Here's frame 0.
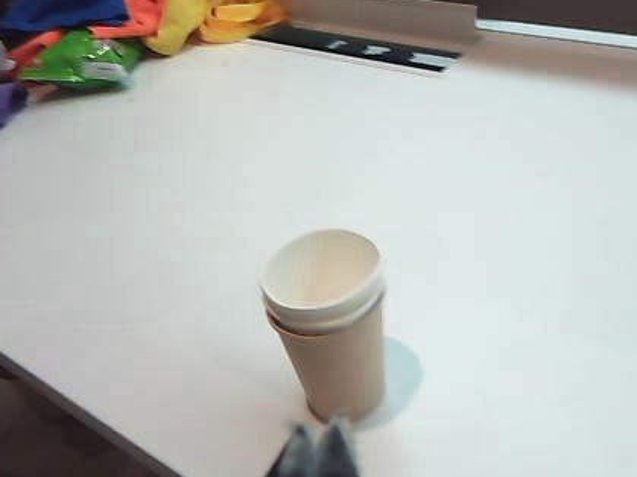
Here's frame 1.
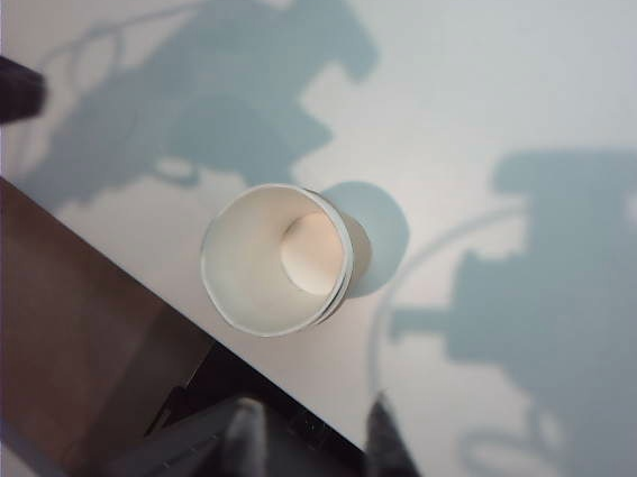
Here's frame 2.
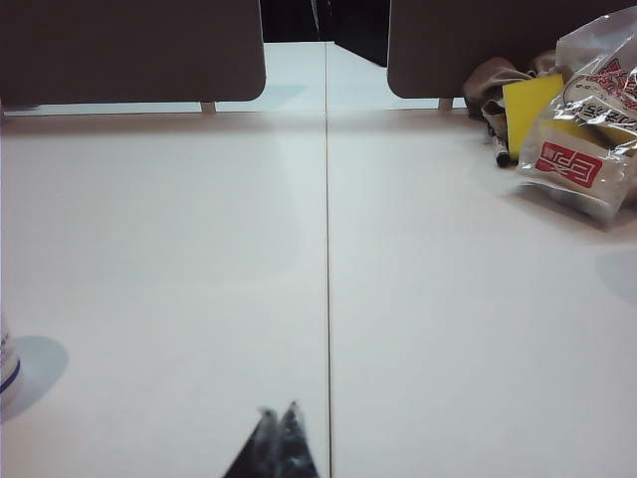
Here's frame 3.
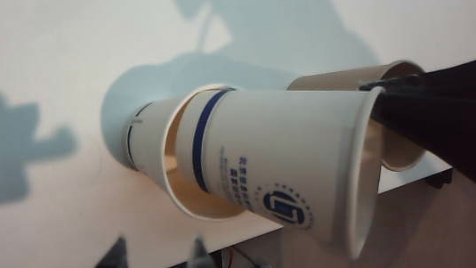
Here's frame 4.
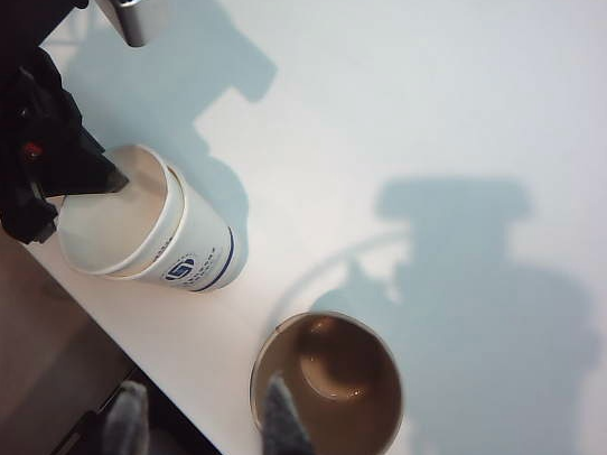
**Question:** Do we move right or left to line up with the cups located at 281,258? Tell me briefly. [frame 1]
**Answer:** Easy: left.

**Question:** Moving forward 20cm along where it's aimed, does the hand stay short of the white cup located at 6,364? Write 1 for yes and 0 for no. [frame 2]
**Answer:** 0

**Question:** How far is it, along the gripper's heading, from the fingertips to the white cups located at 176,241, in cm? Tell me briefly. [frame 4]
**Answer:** Around 14.7cm to go.

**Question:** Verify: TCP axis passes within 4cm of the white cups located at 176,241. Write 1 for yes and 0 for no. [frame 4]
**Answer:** 0

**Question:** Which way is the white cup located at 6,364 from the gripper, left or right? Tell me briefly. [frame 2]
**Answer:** That's left.

